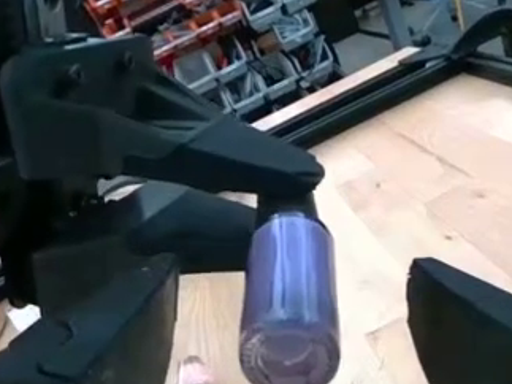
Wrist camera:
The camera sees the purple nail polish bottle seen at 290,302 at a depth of 3.4 inches.
